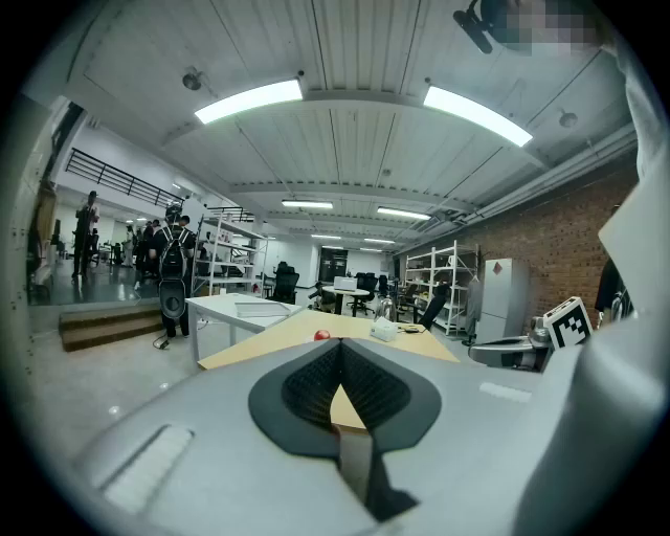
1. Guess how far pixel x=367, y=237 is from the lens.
545 cm
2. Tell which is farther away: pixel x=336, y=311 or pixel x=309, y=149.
Pixel x=336, y=311
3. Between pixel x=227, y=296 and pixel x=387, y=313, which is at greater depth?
Pixel x=227, y=296
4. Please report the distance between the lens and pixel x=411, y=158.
197 cm
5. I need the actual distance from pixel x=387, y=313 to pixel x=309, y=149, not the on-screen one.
241 cm
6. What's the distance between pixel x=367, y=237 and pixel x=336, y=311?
321 cm
